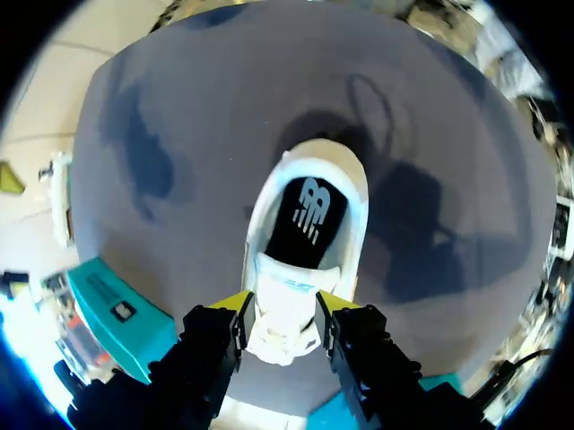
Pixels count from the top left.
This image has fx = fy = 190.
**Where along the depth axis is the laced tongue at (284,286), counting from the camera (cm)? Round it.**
13

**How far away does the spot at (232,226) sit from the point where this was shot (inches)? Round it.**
9

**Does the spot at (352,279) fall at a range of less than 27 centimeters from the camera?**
Yes

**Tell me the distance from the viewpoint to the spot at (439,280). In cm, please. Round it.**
20

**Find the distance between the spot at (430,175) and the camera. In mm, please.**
180

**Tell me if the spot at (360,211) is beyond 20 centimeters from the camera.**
No

